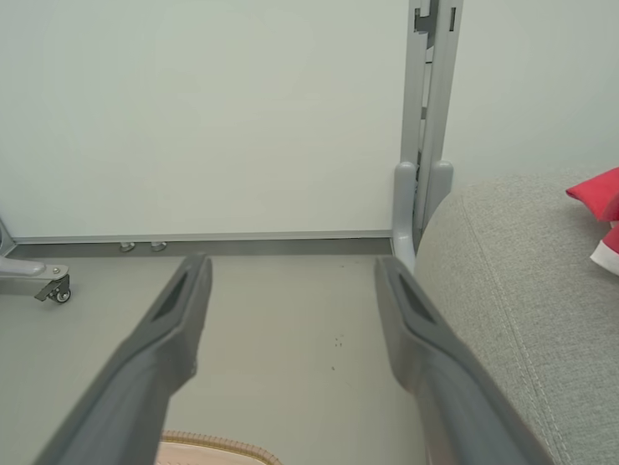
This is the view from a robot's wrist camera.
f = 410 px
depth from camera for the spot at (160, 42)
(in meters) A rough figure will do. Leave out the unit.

0.71

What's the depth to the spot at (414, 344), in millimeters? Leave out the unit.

84

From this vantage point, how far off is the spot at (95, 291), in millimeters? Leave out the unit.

915

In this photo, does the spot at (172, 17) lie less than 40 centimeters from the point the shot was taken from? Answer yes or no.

no

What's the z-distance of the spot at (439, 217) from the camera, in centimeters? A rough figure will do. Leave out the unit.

55

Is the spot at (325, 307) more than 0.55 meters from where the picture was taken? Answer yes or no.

yes

